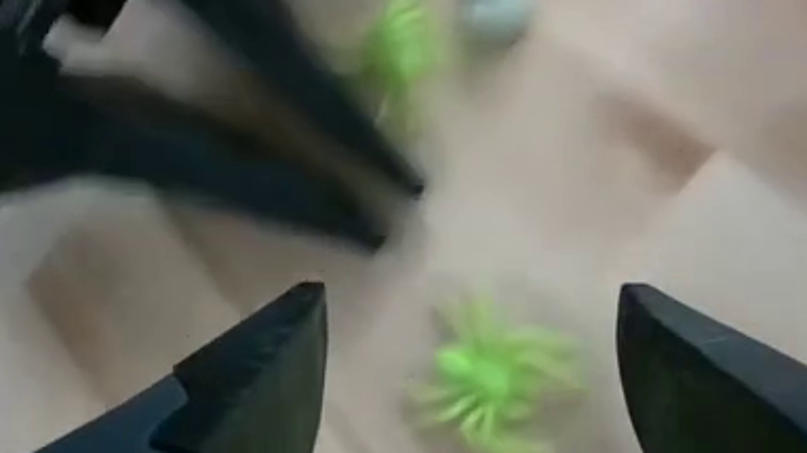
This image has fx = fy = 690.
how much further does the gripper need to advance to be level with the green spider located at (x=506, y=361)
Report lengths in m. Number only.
0.012
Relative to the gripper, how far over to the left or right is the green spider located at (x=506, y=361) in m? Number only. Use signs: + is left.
-0.005
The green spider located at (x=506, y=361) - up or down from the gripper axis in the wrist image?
down
